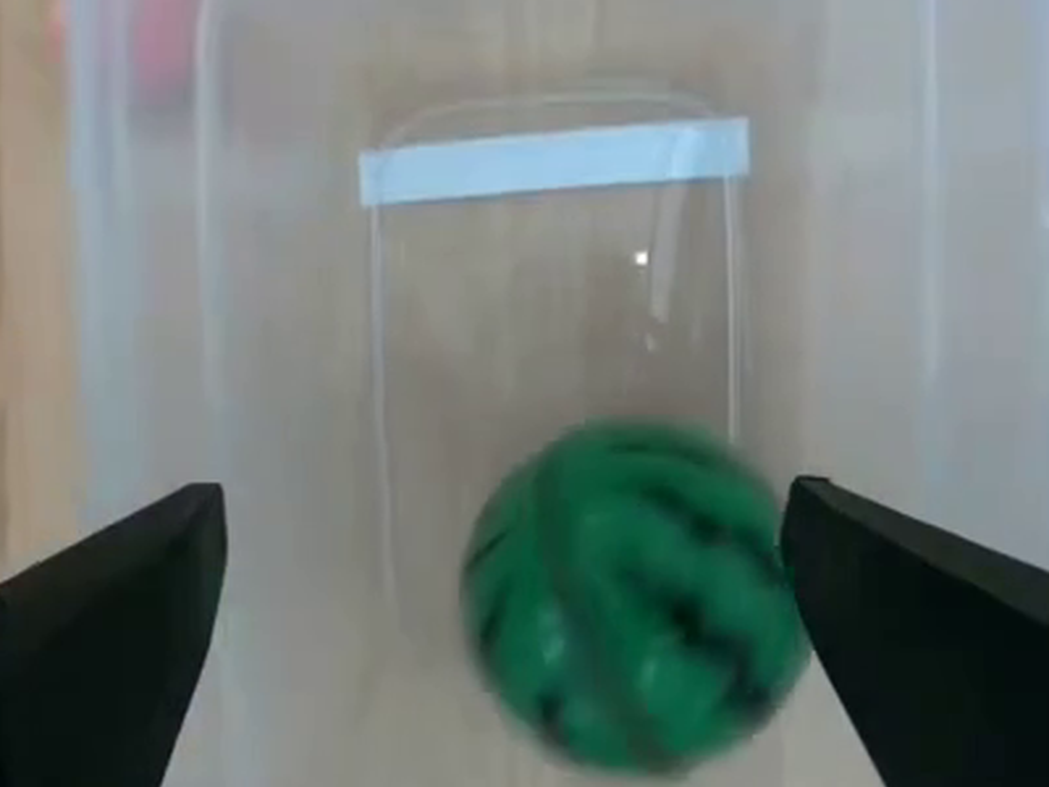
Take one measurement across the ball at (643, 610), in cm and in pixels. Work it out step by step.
Physical size ≈ 5.8 cm
Edges: (543, 450), (728, 746)
Size in pixels = √((728 - 543)² + (746 - 450)²) = 349 px
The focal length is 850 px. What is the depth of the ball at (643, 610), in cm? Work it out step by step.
Distance = focal length · physical size / size in pixels = 850 · 5.8 / 349 = 14.1 cm
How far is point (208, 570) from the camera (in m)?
0.099
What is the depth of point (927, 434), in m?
0.177
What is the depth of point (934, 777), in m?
0.079
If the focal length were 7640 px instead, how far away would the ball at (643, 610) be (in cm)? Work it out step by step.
Distance = focal length · physical size / size in pixels = 7640 · 5.8 / 349 = 127.0 cm
